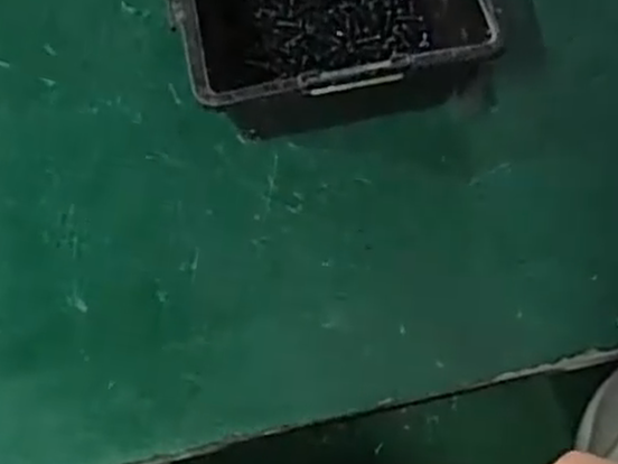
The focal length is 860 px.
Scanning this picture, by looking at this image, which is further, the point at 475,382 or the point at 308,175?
the point at 308,175

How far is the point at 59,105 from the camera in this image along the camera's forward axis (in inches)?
15.03

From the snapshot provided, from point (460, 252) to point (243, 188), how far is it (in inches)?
3.69

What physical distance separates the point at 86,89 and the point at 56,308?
10.3 cm

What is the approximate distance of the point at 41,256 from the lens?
0.35m

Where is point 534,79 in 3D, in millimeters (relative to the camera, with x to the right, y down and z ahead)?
(100, -68, 377)

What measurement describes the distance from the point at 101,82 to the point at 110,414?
14.8cm

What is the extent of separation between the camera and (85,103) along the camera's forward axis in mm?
381

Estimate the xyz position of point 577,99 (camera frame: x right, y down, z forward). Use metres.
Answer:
(0.118, -0.059, 0.375)

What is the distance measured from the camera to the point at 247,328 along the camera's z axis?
1.111 feet

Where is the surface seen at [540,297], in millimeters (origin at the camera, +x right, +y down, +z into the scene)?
(92, 26, 342)

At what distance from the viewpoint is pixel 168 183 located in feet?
1.19

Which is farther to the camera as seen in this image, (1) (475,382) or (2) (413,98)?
(2) (413,98)

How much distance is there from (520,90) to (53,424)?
0.779 ft

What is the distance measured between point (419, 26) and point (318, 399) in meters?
0.17

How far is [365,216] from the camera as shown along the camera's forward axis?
0.35 metres

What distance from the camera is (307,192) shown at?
0.36m

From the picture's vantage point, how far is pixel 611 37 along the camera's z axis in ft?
1.27

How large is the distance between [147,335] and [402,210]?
4.50 inches

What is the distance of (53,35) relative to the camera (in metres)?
0.40
